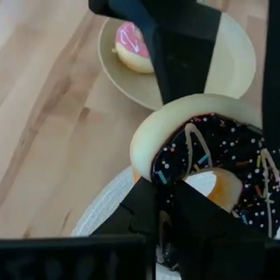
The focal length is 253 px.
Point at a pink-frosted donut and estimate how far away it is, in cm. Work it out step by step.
Position in the image: (133, 46)
Endpoints: (120, 26), (139, 72)
Size in the image = √((139 − 120)² + (72 − 26)²) = 50 px
Actual size ≈ 6.1 cm
Distance = focal length × actual size / size in the image = 253 × 6.1 / 50 = 30.9 cm
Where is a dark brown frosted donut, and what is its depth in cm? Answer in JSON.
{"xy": [225, 159], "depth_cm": 10.5}
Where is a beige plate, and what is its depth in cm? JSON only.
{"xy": [238, 66], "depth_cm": 33.6}
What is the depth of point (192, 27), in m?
0.14
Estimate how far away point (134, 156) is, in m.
0.10
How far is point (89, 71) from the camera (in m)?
0.32
